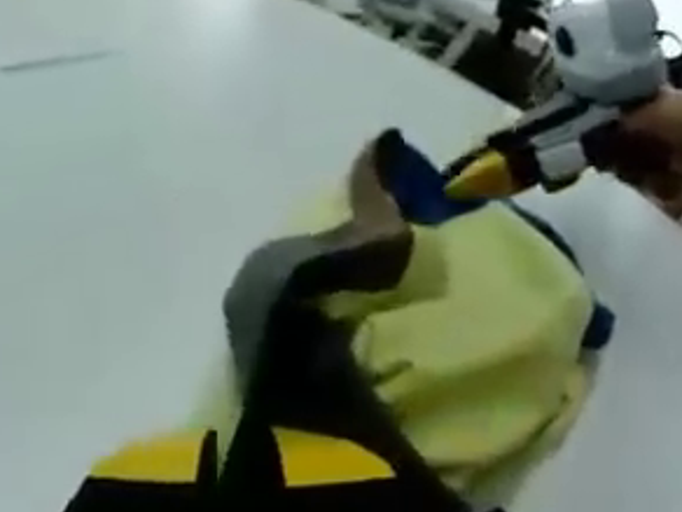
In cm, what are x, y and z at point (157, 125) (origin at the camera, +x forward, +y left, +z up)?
(30.3, 11.9, 8.6)

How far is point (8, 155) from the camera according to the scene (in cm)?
23.0

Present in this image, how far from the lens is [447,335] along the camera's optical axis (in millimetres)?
157

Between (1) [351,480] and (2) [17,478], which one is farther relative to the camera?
(2) [17,478]

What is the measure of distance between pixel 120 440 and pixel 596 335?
21.9 cm

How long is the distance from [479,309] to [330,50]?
1.545 ft

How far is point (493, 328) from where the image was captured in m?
0.160

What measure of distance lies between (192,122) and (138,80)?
76mm

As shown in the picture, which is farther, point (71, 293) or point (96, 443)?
point (71, 293)

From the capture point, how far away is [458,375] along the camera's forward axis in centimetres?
14.6

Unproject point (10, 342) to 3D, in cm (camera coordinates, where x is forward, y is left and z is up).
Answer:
(15.2, 12.0, -3.5)

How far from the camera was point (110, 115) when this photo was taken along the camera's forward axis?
11.63 inches

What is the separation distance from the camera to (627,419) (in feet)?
0.770

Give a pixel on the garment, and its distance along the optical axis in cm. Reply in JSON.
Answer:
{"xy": [463, 335], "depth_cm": 15.8}

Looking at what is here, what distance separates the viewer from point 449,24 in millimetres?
2270

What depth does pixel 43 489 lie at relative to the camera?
0.387 feet

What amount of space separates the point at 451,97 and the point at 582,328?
1.479ft

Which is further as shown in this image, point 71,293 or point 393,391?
point 71,293
